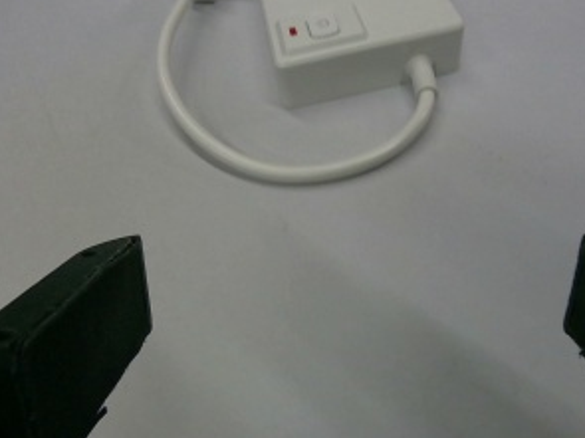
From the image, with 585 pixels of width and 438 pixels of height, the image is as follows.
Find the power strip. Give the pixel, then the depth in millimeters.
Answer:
(363, 30), 189 millimeters

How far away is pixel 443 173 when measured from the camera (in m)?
0.17

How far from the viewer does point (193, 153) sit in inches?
7.91

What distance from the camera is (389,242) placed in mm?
159

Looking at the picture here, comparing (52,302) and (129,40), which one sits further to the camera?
(129,40)

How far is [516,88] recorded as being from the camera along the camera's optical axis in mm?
192

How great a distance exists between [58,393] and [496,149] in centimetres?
17.1

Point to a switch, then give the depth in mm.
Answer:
[328, 26], 193 mm

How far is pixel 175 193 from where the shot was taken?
0.19 m

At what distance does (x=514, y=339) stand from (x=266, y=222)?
0.320 feet

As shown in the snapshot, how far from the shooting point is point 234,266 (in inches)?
6.47

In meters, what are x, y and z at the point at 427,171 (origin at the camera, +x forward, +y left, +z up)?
(0.174, -0.055, 0.020)

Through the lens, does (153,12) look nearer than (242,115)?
No

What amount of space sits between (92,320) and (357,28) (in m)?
0.17

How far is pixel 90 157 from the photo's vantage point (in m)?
0.21

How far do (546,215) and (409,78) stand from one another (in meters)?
0.09

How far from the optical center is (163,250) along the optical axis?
174 millimetres

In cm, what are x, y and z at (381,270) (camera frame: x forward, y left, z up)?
(15.4, -3.2, -1.9)

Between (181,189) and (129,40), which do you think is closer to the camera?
(181,189)
